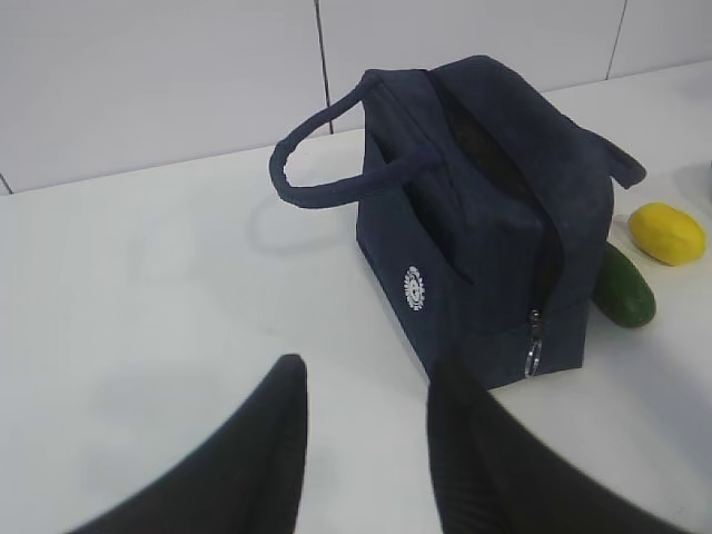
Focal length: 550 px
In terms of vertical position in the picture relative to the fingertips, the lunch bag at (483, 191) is further up.
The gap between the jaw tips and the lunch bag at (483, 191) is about 24.5 centimetres.
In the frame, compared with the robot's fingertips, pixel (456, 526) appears lower.
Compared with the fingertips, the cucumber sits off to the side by 22.2 centimetres to the right.
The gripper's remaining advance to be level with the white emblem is 29.0 centimetres.
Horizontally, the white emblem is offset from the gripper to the right.
